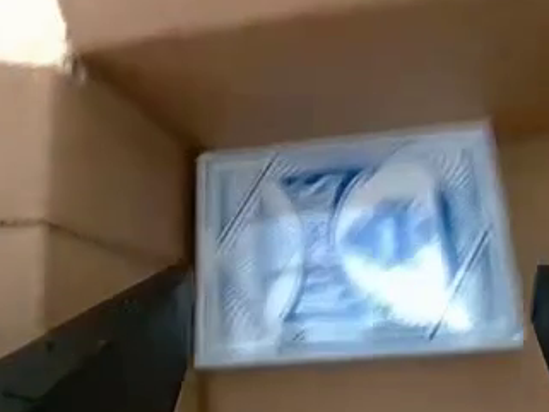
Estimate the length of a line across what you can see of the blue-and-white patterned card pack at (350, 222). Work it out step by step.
Actual size: about 6.9 cm
Opposite edges: (345, 140), (360, 356)
Apparent size = sqrt((360 - 345)^2 + (356 - 140)^2) = 217 px
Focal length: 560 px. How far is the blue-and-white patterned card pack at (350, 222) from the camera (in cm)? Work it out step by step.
Depth = focal length * actual size / apparent size = 560 * 6.9 / 217 = 17.8 cm
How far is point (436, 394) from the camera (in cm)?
17.6
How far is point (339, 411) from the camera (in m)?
0.180
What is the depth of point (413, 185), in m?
0.175
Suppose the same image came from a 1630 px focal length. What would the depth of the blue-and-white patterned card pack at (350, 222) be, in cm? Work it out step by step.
Depth = focal length * actual size / apparent size = 1630 * 6.9 / 217 = 51.8 cm
